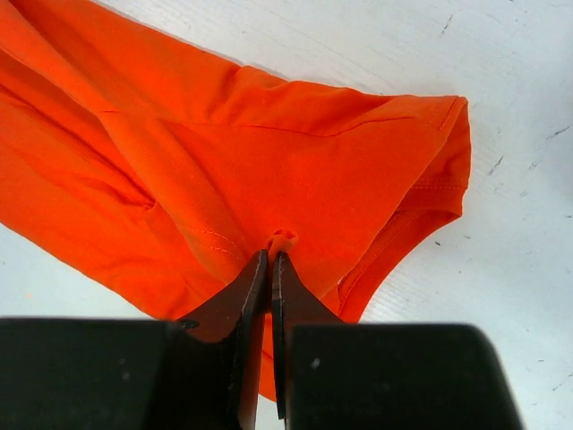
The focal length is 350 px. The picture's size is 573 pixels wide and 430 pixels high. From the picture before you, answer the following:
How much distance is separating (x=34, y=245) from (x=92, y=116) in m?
0.143

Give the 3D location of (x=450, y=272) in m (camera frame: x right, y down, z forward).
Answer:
(0.126, 0.040, 0.269)

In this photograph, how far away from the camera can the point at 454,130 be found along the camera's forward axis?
24.3 centimetres

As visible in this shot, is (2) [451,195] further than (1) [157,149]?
No

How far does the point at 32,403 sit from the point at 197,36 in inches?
11.64

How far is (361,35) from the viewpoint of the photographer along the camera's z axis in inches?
9.94

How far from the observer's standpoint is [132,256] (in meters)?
0.316

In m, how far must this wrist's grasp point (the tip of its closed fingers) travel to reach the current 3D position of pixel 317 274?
0.108

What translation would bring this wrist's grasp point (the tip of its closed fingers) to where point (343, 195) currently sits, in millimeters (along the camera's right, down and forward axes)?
(47, -34, 104)

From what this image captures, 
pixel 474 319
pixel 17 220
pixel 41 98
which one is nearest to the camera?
pixel 474 319

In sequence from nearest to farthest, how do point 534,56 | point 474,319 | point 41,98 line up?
point 534,56 → point 474,319 → point 41,98

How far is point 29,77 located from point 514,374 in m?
0.475

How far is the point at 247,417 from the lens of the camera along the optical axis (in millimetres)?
79

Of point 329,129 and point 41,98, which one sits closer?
point 329,129

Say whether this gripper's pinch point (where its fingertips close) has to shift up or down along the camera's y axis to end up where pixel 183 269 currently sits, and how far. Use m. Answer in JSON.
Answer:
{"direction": "down", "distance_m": 0.026}

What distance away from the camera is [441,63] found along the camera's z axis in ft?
0.806

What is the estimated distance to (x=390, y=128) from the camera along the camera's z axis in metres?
0.240

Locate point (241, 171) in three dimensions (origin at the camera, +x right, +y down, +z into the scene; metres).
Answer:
(-0.035, -0.038, 0.271)

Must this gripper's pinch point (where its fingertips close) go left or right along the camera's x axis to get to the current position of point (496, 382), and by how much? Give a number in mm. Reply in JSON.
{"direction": "right", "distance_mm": 26}

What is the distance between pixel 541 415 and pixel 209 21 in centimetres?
40.5

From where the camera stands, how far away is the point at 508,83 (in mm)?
240

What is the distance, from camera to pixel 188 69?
273 mm

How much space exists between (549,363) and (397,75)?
0.813ft

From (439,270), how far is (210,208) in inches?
7.14

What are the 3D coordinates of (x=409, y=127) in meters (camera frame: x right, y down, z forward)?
(0.083, -0.062, 0.235)

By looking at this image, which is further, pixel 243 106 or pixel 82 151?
pixel 82 151

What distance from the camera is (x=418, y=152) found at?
9.30 inches
